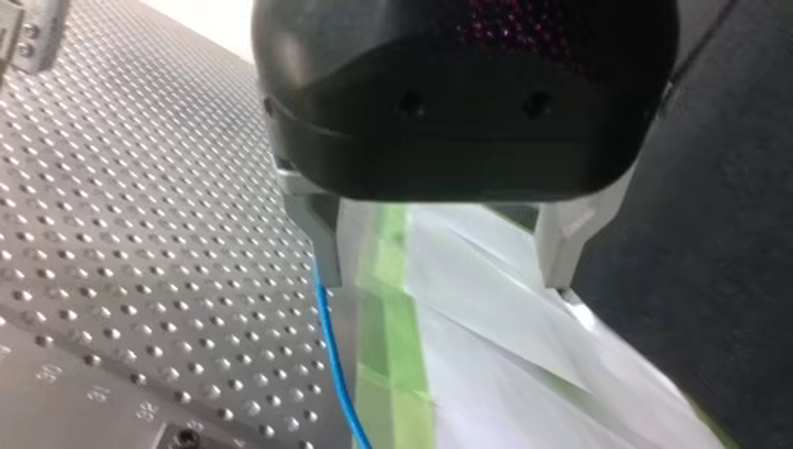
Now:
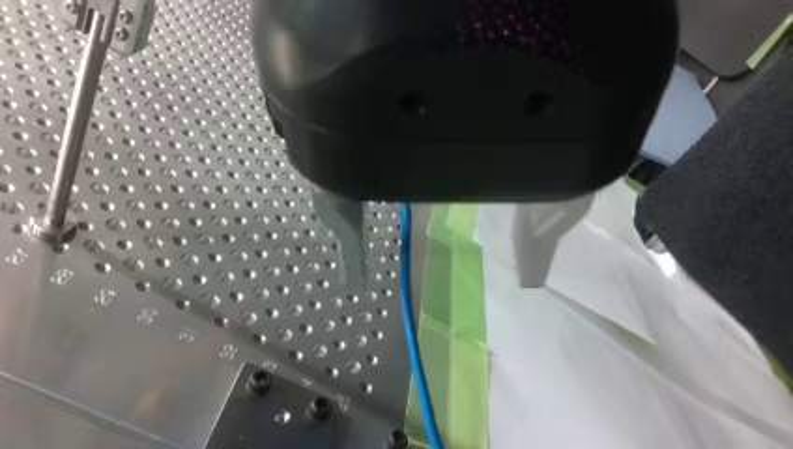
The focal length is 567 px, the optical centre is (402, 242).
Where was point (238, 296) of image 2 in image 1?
[156, 350]
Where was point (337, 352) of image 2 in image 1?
[271, 409]
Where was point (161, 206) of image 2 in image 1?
[66, 256]
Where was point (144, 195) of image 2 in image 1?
[46, 244]
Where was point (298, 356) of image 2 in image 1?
[227, 414]
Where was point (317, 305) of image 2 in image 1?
[245, 359]
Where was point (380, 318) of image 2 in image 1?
[316, 371]
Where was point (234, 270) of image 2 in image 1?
[150, 323]
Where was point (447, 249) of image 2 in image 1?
[379, 300]
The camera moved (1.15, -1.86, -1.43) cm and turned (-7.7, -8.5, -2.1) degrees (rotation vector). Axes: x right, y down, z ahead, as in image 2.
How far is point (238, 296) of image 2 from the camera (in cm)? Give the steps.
In image 1: (156, 350)
Lens distortion: small
Corrected for the turn = (156, 350) rotated by (7.7, 8.5, 2.1) degrees = (251, 262)
Parallax in y = 262 − 296 = -34 px
Pixels from centre = 262 − 242 = 20 px
Depth = (focal length × move down − pixels from centre × move ahead) ÷ parallax = (567 × (-1.86) − 20 × (-1.43)) ÷ (-34) = (-1054.62 − (-28.6)) ÷ (-34) = -1026.02 ÷ (-34) = 30.2 cm
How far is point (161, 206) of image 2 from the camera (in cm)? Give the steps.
In image 1: (66, 256)
Lens distortion: small
Corrected for the turn = (66, 256) rotated by (7.7, 8.5, 2.1) degrees = (170, 171)
Parallax in y = 171 − 206 = -35 px
Pixels from centre = 171 − 242 = -71 px
Depth = (focal length × move down − pixels from centre × move ahead) ÷ parallax = (567 × (-1.86) − (-71) × (-1.43)) ÷ (-35) = (-1054.62 − 101.53) ÷ (-35) = -1156.15 ÷ (-35) = 33.0 cm
